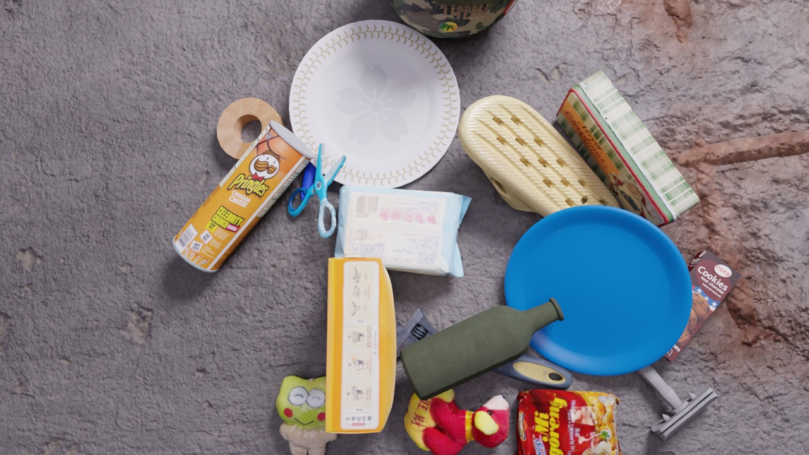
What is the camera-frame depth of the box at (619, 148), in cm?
74.1
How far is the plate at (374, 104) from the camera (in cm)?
82.8
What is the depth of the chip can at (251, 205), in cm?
79.7
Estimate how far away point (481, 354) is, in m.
0.696
